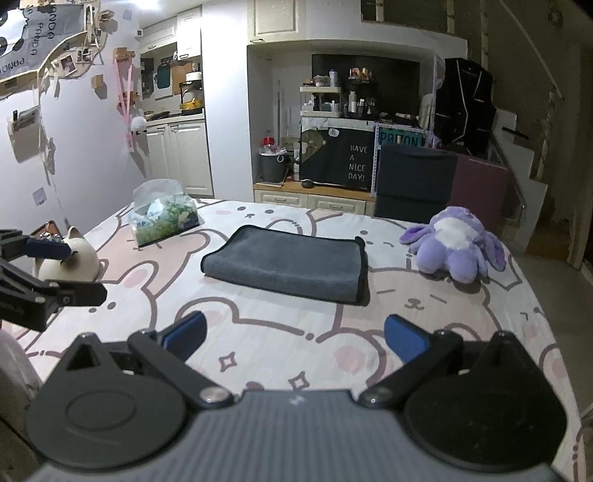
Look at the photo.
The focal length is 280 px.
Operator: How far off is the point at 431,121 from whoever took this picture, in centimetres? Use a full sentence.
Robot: The point at 431,121 has a depth from the camera of 166.9 centimetres.
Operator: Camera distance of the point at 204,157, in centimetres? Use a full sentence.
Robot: From the viewpoint of this photo, the point at 204,157 is 237.3 centimetres away.
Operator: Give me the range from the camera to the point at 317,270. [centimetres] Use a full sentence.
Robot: Looking through the camera, the point at 317,270 is about 50.5 centimetres away.
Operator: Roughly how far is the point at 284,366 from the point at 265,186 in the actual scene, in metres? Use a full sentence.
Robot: Going straight from the point at 284,366 to the point at 265,186 covers 2.167 metres.
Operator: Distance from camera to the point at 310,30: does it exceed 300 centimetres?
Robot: no
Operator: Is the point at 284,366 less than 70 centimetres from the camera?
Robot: yes
